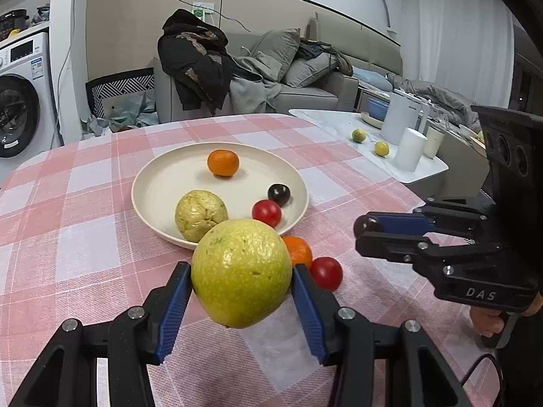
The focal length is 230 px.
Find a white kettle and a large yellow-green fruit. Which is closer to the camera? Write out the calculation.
White kettle: pixel (404, 106), depth ~ 68.5 cm
Large yellow-green fruit: pixel (242, 266), depth ~ 9.5 cm
Comparison: 9.5 < 68.5
Closer: large yellow-green fruit
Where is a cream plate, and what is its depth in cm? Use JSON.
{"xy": [178, 171], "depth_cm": 29.8}
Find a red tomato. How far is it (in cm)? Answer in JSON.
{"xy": [326, 271], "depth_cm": 17.0}
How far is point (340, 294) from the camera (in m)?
0.18
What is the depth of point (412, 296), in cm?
17.5
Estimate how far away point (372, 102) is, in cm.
91.0
